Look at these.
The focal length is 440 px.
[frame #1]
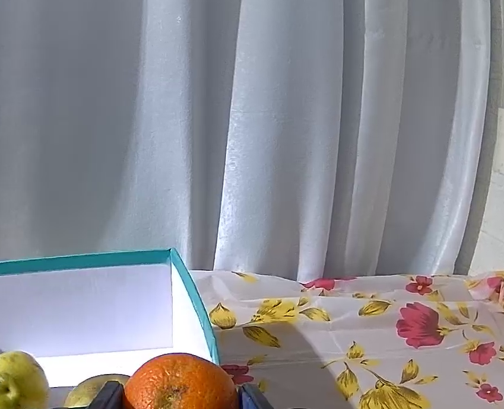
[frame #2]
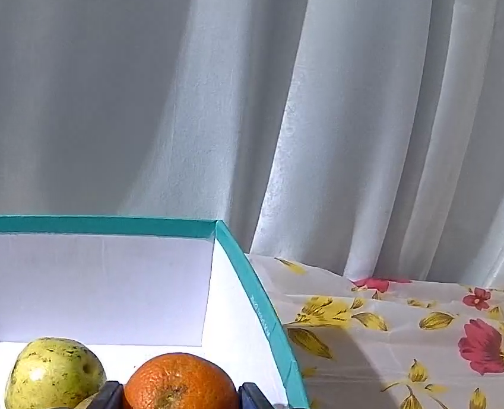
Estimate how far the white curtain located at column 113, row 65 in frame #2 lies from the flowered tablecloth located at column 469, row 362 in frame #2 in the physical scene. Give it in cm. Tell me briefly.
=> About 43.7cm apart.
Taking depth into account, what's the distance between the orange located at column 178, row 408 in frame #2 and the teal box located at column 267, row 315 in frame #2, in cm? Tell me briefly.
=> Somewhere around 10.6cm.
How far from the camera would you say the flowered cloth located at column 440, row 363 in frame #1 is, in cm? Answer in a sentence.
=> The camera is 42.1cm from the flowered cloth located at column 440, row 363 in frame #1.
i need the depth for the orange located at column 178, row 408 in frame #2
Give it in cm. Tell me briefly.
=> I'd say 10.5cm.
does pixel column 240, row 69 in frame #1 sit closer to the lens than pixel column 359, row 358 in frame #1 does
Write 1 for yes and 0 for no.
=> 0
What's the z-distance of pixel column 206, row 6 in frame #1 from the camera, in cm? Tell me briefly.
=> It's roughly 48.1cm from the lens.
